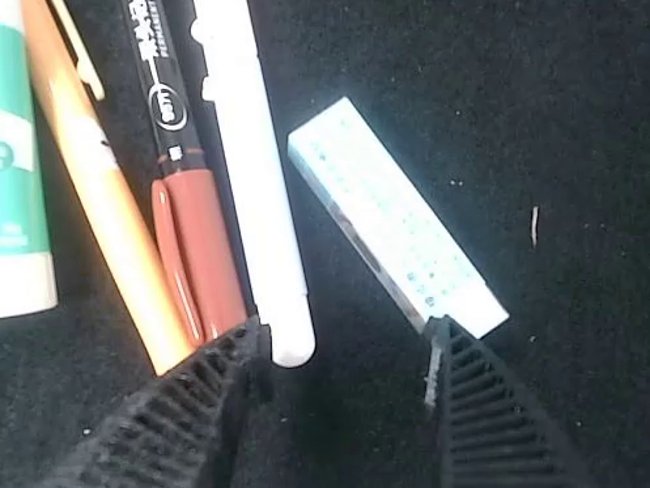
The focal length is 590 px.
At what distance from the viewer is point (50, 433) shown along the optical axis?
139mm

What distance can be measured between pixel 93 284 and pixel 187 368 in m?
0.048

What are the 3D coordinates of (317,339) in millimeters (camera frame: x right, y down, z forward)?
(-2, 24, 148)

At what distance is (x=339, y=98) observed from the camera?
6.10 inches

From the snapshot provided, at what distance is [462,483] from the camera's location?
0.279 feet

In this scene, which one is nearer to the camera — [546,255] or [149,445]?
[149,445]

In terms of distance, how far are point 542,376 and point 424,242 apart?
0.159ft

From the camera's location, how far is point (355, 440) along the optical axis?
0.146 meters

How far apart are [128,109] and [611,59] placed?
0.127 m

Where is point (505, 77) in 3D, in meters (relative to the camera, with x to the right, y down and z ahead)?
(0.048, -0.044, 0.158)

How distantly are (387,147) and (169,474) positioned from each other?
97 mm

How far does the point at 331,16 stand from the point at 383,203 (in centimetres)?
5.4

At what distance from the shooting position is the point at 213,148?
0.153 metres

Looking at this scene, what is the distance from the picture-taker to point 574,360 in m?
0.149

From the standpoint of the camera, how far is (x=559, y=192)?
15.3 centimetres

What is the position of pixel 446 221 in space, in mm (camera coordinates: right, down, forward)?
(31, -6, 152)

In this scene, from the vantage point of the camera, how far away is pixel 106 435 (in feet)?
0.313

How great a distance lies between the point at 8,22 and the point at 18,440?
0.095 m

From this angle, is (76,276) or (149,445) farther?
(76,276)

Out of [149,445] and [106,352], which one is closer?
[149,445]

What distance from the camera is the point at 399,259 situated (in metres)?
0.134
